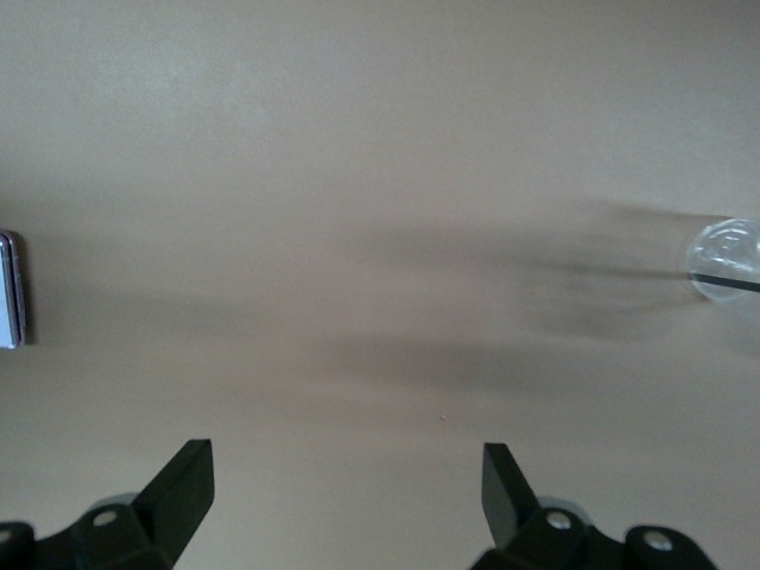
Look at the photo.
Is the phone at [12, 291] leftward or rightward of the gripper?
left
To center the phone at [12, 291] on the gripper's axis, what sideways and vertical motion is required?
left 254 mm, then up 37 mm
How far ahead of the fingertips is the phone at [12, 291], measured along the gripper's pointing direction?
about 171 mm
